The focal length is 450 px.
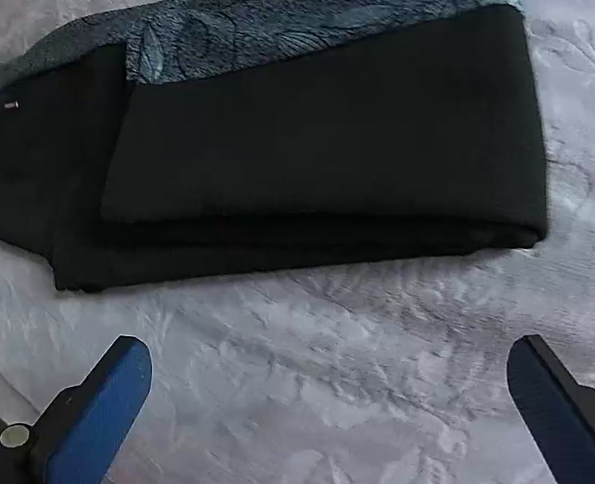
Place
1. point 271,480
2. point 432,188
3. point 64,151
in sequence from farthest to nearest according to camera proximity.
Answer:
point 64,151 → point 271,480 → point 432,188

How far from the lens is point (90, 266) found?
28.2 centimetres

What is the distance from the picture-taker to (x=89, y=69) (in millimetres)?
295

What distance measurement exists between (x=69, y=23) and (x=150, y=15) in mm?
116

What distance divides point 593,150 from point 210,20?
227 mm

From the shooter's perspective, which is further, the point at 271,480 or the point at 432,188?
the point at 271,480

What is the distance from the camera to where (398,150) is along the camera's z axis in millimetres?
175

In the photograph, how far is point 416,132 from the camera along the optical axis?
17.4 centimetres

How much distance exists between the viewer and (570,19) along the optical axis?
193 millimetres

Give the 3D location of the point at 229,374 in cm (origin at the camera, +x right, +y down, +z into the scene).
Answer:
(-4.0, 7.6, 24.8)

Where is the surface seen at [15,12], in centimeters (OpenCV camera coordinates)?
(-35.7, -27.2, 41.4)

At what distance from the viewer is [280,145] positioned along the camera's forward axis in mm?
200

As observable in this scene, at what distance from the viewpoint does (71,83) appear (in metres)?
0.316

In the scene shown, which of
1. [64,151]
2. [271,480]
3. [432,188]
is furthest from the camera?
[64,151]

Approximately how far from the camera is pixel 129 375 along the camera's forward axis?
0.107 metres

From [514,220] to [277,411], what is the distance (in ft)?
0.527

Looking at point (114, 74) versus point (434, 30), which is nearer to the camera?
point (434, 30)

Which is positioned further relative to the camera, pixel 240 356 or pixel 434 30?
pixel 240 356

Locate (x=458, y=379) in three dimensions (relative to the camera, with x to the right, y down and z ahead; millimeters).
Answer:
(77, 68, 200)

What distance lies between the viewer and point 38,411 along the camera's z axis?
331 mm

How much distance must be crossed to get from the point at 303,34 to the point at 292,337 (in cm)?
15.9

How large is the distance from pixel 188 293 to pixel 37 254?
172 millimetres

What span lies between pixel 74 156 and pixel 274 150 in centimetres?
19.4
